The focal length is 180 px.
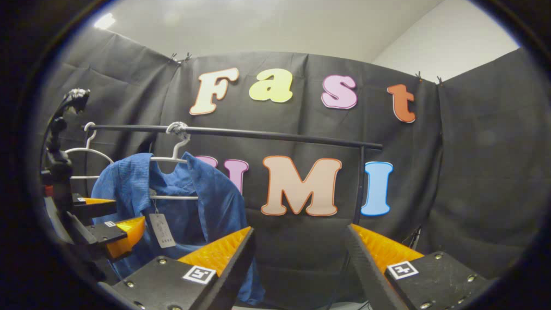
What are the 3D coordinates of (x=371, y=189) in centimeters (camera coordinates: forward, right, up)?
(72.0, 44.5, -18.8)

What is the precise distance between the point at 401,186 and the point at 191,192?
0.880m

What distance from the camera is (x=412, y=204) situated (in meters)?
0.650

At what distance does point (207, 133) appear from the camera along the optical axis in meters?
0.386

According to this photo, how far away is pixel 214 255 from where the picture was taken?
0.095m

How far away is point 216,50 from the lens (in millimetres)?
1368

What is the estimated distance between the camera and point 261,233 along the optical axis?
2.506ft

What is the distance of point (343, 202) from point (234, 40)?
5.751ft

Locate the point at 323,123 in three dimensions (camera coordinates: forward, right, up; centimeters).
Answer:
(80.7, 22.6, 17.1)

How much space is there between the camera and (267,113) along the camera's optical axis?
0.856 metres

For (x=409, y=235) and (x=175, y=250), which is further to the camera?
(x=409, y=235)

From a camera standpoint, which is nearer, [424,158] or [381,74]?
[424,158]

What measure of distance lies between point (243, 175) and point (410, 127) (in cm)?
89.5

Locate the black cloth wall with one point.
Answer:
(482, 175)

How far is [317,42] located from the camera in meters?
1.271

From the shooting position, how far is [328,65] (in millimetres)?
869

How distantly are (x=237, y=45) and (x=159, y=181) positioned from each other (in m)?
1.600

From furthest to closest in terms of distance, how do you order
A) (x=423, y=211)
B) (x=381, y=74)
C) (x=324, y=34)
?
1. (x=324, y=34)
2. (x=381, y=74)
3. (x=423, y=211)
